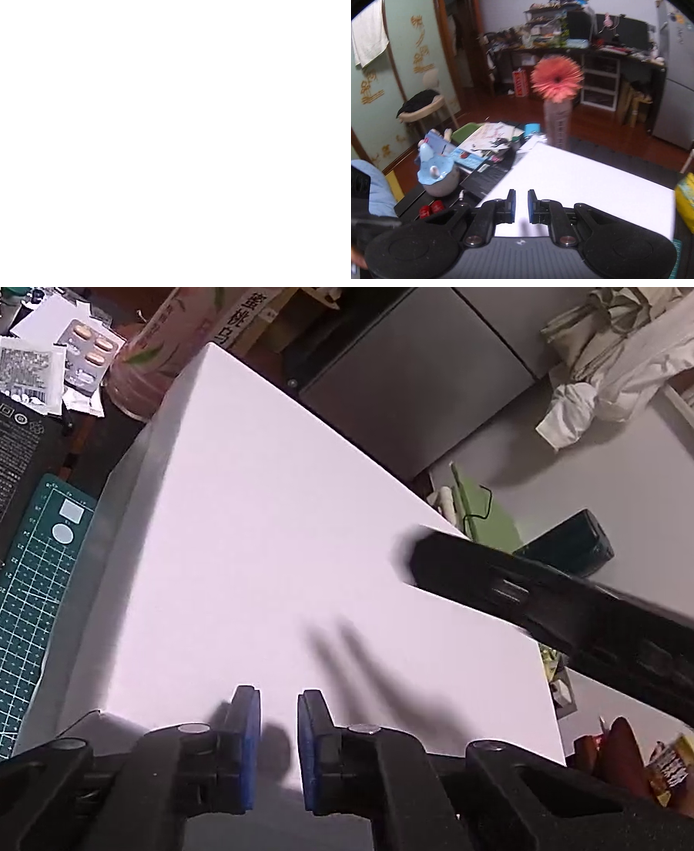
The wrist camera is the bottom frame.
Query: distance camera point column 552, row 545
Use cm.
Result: 133.7
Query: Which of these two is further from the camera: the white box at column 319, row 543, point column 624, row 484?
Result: point column 624, row 484
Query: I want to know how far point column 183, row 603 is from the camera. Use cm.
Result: 17.6
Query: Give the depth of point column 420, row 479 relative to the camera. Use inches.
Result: 78.7
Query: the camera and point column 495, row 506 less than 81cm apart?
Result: nope
